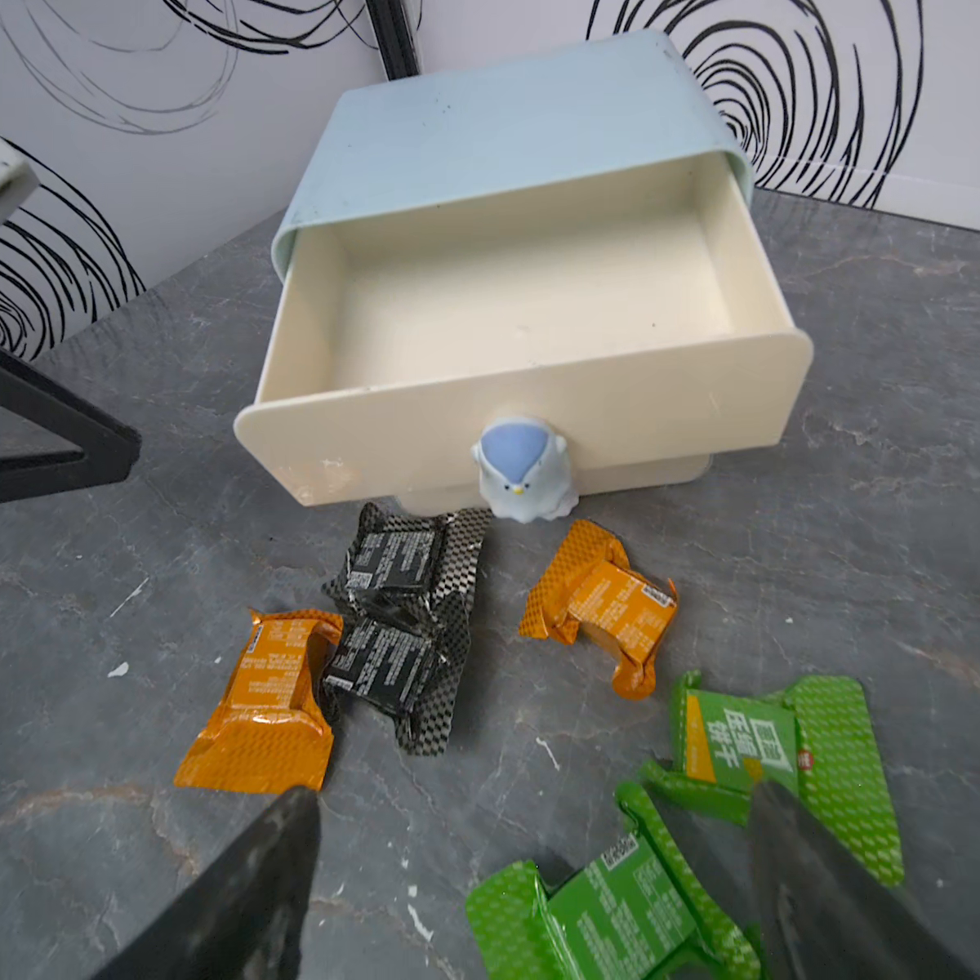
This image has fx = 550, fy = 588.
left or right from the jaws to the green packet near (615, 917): right
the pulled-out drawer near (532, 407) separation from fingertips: 98 mm
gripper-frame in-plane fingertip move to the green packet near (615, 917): 27 mm to the right; 118 mm down
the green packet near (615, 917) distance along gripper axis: 44 mm
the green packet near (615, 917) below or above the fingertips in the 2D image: below
